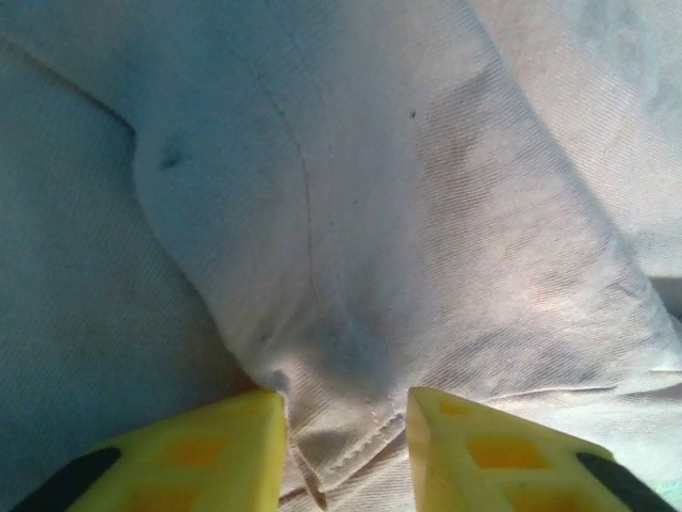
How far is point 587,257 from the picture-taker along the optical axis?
4.71 inches

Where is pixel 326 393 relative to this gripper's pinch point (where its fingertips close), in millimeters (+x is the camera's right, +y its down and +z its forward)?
(-5, -1, 7)

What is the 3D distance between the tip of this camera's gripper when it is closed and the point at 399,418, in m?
0.024

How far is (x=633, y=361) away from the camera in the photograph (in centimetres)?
13.7

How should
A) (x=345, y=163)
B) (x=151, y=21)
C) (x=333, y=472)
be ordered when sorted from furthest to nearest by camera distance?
1. (x=333, y=472)
2. (x=345, y=163)
3. (x=151, y=21)

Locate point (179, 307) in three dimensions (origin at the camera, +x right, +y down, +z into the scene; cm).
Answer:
(-3.2, 1.0, 8.1)

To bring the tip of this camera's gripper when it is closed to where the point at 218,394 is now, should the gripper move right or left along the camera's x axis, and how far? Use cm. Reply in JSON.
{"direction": "left", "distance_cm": 2.8}

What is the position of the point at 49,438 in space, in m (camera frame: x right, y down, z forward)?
(-0.057, 0.036, 0.080)

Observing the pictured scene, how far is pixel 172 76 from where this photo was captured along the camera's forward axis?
0.219 feet

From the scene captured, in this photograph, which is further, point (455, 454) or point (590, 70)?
point (590, 70)

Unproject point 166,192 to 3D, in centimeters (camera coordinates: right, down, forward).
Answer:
(-3.0, -1.1, 7.2)

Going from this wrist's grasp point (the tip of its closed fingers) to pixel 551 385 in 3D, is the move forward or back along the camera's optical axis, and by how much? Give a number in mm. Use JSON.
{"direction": "forward", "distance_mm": 34}

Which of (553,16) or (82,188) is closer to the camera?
(82,188)

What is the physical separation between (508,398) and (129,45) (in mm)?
128

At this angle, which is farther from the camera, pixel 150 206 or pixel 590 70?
pixel 590 70

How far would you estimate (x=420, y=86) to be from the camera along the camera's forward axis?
0.276ft

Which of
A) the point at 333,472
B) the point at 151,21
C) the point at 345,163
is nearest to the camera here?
the point at 151,21

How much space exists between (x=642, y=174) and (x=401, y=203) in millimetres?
83

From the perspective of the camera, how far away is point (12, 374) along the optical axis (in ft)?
0.240

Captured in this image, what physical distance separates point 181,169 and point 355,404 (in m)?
0.069

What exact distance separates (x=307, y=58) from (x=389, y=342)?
2.66 inches

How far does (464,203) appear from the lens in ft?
0.327

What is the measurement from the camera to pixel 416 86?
8.4 cm

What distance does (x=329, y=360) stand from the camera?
3.85 inches

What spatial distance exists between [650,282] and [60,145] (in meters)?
0.174

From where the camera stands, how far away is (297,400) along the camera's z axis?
0.319 feet

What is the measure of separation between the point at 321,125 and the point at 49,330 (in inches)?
2.43
